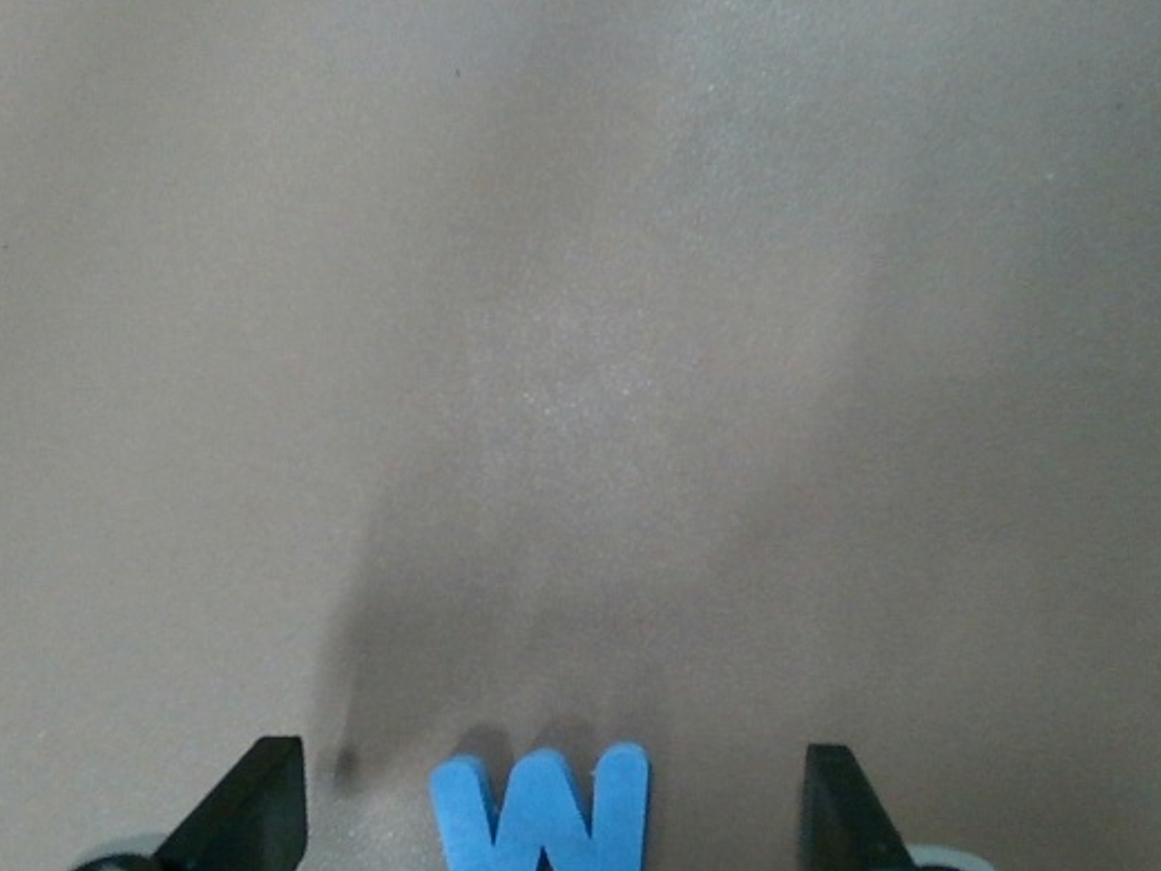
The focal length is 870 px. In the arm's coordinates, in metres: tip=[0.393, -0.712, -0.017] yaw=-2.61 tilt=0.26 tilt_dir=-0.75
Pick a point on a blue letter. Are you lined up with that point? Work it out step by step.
Blue letter: pixel (496, 852)
Going straight down, the gripper lands at: (555, 788)
Gap right in the picture ≈ -0.008 m
Gap up in the picture ≈ -0.007 m
Picture right, in the arm's axes = (cos(yaw), sin(yaw)) = (cos(-2.61), sin(-2.61)) = (-0.862, -0.507)
Picture up, in the arm's axes = (-sin(yaw), cos(yaw)) = (0.507, -0.862)
Move = gap right · picture right + gap up · picture up = -0.008 · (-0.862, -0.507) + (-0.007) · (0.507, -0.862) = (0.003, 0.010) m
Target = tip + move = (0.393, -0.712) + (0.003, 0.010) = (0.396, -0.702) m
Length of the move = √(0.003² + 0.010²) = 0.010 m
Lined up (within 0.02 m)? 0.010 < 0.02, so yes
